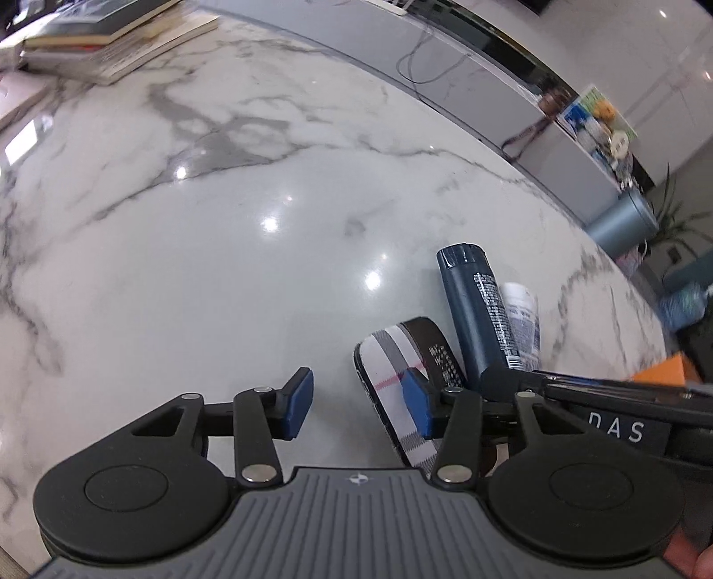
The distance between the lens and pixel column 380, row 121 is 31.6 cm.
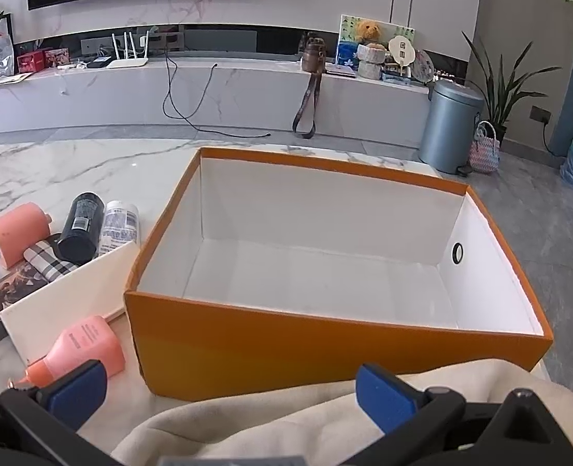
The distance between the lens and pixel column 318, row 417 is 18.2 cm.
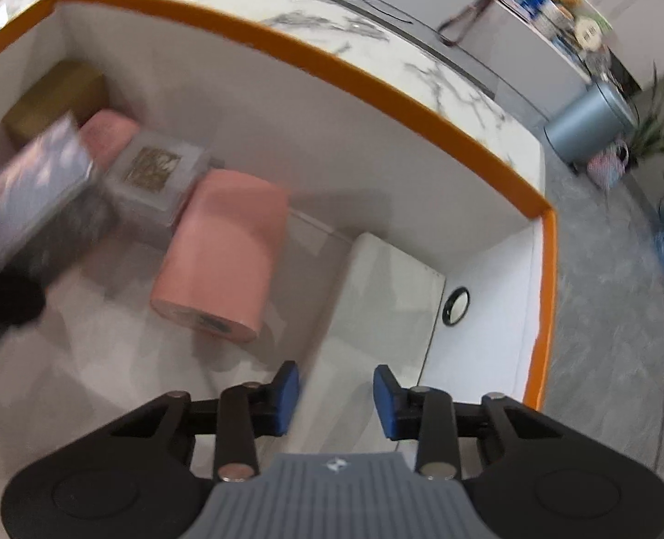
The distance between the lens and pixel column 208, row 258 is 14.1 cm.
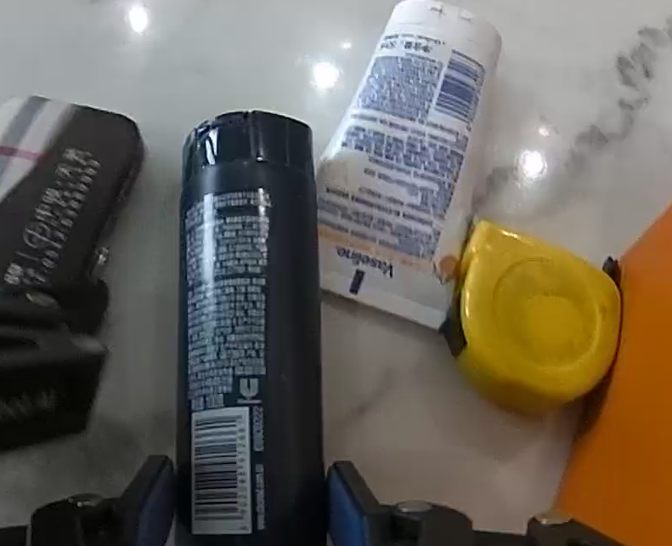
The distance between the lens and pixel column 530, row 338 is 17.7 cm.
